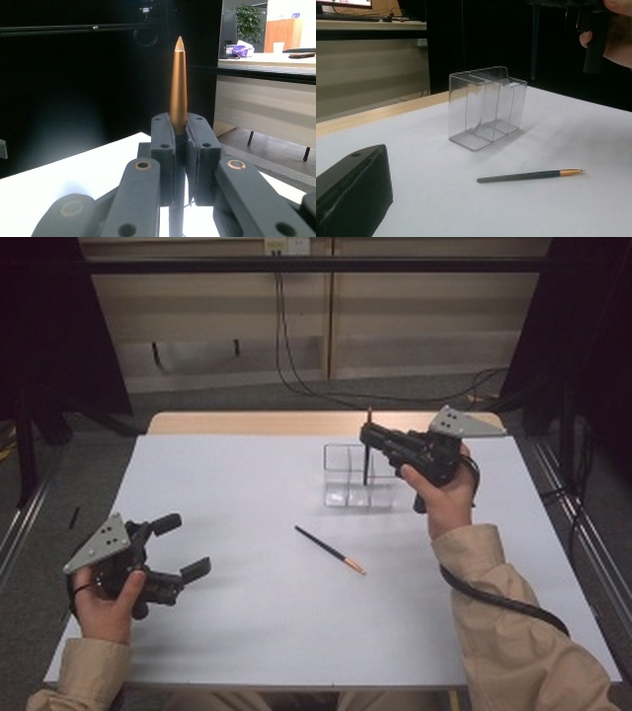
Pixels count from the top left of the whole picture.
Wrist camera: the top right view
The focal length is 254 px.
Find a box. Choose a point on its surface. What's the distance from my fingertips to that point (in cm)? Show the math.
Where the fingertips would meet: pixel (509, 153), depth ~ 11.4 cm
Box: pixel (489, 107), depth ~ 35.5 cm
Ahead = object depth - fingertip depth = 35.5 - 11.4 = 24.1 cm
Right of the fingertips ~ -0.8 cm
Down from the fingertips ~ -4.8 cm
Straight-line distance = sqrt(ahead**2 + right**2 + down**2) = sqrt(24.1**2 + (-0.8)**2 + (-4.8)**2) = 24.6 cm
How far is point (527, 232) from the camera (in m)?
0.240
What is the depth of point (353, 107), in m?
1.530
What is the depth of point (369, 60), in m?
1.507
